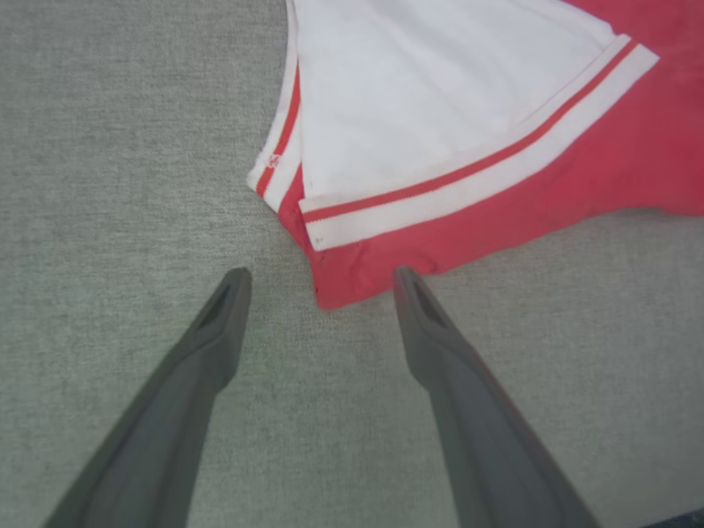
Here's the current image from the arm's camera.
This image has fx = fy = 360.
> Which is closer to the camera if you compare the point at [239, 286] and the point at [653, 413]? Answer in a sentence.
Depth-wise, of the point at [239, 286] and the point at [653, 413], the nearer is the point at [239, 286].
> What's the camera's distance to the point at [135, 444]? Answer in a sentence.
In camera coordinates, the point at [135, 444] has a depth of 5.6 cm.
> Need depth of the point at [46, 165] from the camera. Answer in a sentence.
The camera's distance to the point at [46, 165] comes out to 12.4 cm.
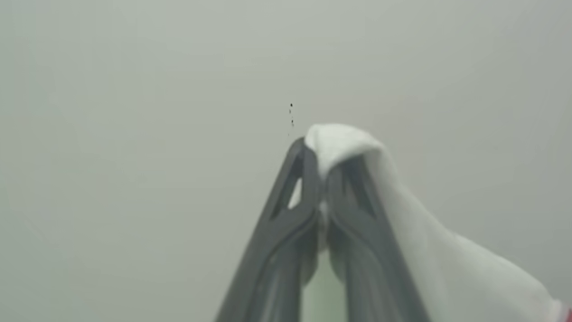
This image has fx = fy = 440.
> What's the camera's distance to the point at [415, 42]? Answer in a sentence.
In camera coordinates, the point at [415, 42] has a depth of 50.7 cm.
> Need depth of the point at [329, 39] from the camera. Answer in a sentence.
The camera's distance to the point at [329, 39] comes out to 49.5 cm.
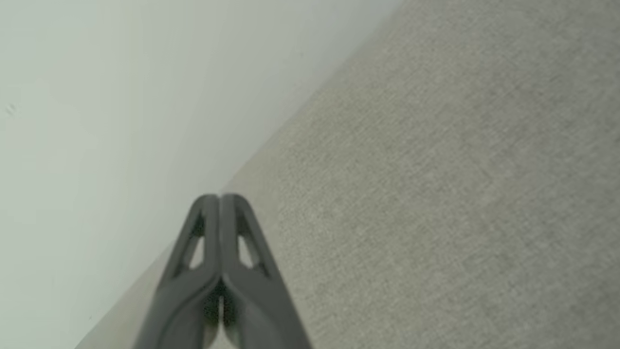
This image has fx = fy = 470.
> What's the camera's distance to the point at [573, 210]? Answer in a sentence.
In camera coordinates, the point at [573, 210] has a depth of 19.7 cm.
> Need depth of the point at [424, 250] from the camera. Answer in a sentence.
The camera's distance to the point at [424, 250] comes out to 23.7 cm.
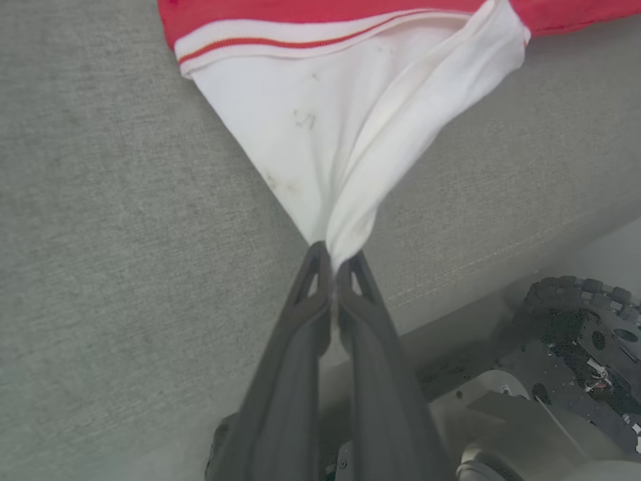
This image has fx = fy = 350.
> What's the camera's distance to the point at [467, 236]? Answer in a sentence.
In camera coordinates, the point at [467, 236] has a depth of 20.5 cm.
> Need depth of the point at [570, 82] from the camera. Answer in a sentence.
The camera's distance to the point at [570, 82] comes out to 22.9 cm.
